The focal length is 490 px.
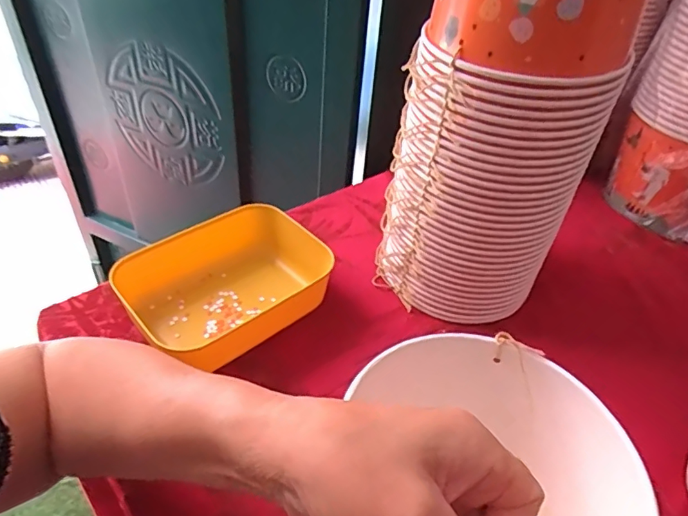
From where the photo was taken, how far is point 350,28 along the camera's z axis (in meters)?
0.630

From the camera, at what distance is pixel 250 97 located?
2.617 feet

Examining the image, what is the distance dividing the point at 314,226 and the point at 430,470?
1.518 feet

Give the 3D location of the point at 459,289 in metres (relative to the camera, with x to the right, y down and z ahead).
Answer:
(0.116, 0.032, 0.502)

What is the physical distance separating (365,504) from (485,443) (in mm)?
57

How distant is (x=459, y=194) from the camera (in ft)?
1.424

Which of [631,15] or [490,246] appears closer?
[631,15]

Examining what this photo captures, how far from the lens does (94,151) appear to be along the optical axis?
44.46 inches

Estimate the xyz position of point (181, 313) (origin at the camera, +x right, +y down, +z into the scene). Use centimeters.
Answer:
(-16.4, 5.6, 49.1)

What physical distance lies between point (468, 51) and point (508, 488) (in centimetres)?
29.0

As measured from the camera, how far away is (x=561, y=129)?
0.406 m

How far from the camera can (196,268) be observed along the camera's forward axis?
0.526 meters

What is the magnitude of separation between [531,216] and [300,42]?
409mm

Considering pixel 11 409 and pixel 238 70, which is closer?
pixel 11 409

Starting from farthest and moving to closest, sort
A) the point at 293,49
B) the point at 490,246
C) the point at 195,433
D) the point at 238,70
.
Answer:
1. the point at 238,70
2. the point at 293,49
3. the point at 490,246
4. the point at 195,433

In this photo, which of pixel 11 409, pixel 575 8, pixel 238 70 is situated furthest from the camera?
pixel 238 70

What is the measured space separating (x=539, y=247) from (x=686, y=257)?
0.268m

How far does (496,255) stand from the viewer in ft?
1.590

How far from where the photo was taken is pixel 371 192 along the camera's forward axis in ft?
2.295

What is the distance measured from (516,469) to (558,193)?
0.314 metres

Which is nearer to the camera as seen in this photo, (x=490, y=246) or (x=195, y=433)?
(x=195, y=433)

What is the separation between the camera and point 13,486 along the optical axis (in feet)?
0.938

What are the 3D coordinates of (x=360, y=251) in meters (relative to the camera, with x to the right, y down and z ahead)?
(0.019, -0.008, 0.610)
